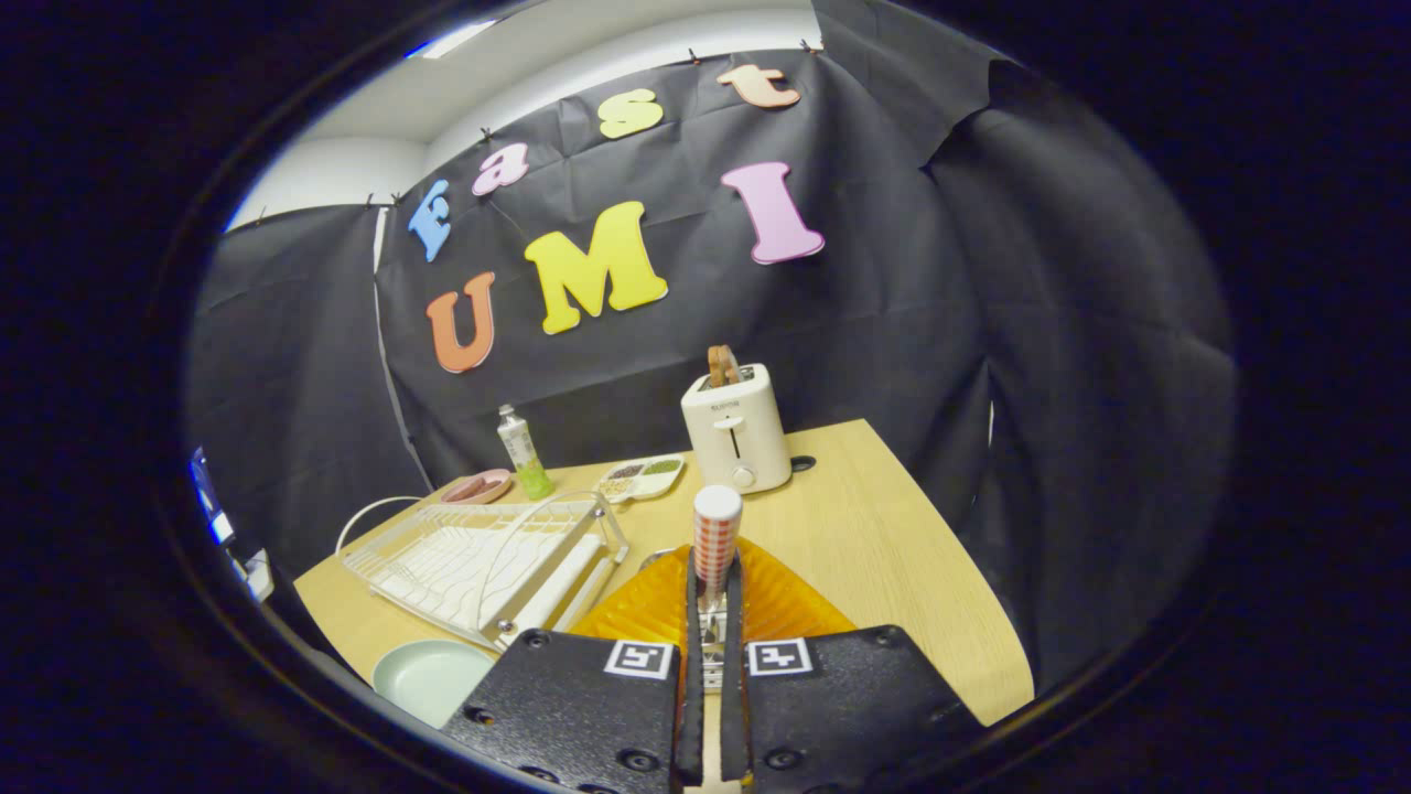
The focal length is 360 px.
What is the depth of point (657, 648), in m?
0.062
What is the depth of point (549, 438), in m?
0.842
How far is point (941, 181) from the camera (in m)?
0.462
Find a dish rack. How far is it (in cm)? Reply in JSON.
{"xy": [477, 566], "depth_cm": 35.5}
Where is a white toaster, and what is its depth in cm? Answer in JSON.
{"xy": [732, 411], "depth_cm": 43.8}
